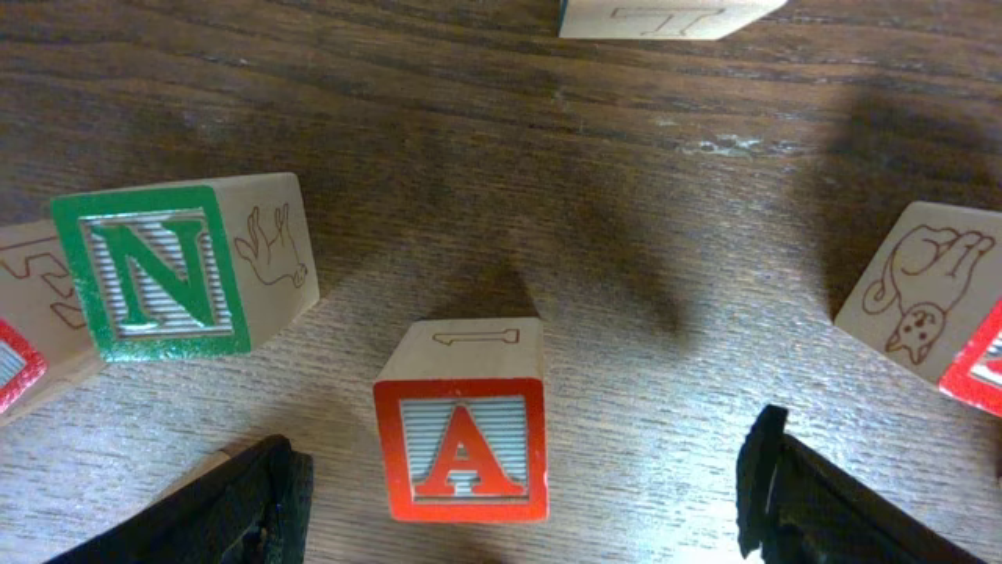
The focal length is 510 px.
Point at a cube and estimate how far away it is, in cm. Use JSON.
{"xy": [457, 390], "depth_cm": 8.8}
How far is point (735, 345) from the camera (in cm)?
11.4
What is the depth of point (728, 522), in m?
0.13
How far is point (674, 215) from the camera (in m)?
0.11
